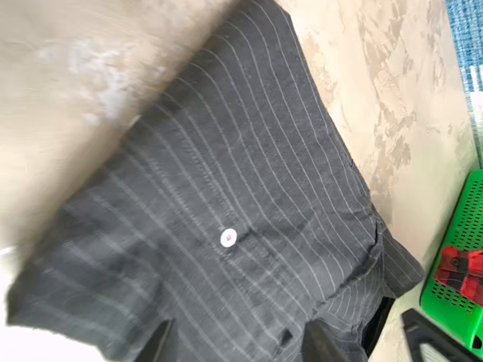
Prompt: Going 2 inches along the direction the fingers point: short of the dark pinstriped shirt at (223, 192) still? Reply YES or NO.
Response: YES

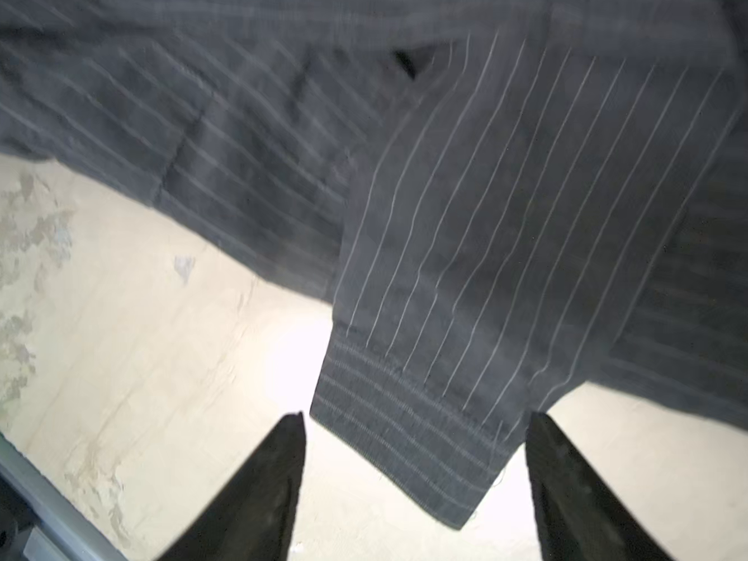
Prompt: Going 3 inches along the direction the fingers point: short of the sleeve cuff at (408, 447) still? Reply YES or NO.
Response: NO

